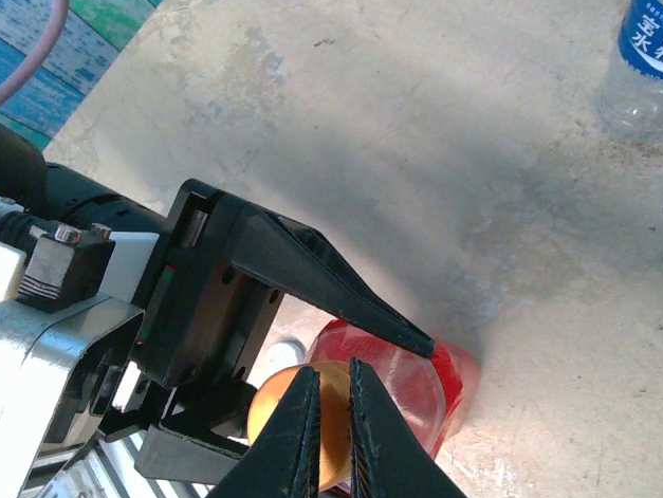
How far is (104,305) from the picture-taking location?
108mm

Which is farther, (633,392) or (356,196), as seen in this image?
(356,196)

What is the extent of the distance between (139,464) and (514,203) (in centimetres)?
28.6

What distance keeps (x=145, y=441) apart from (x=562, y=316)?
0.262 metres

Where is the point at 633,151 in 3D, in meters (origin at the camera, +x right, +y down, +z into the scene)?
(0.214, -0.069, 0.291)

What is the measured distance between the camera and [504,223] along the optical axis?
12.17 inches

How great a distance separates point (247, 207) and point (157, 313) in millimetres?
49

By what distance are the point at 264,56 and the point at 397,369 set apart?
39.7 cm

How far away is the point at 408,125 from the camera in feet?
1.172

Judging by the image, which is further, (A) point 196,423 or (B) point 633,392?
(B) point 633,392

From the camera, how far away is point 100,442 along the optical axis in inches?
15.25

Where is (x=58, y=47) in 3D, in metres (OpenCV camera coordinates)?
(-0.355, -0.263, 0.529)

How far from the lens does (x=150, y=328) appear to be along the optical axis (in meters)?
0.144

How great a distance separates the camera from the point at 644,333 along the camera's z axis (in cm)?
26.2

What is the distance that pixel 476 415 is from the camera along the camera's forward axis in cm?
28.4

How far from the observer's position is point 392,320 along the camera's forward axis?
14.1 cm

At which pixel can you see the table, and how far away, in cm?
[339,132], 38.0 cm

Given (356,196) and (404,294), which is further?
(356,196)
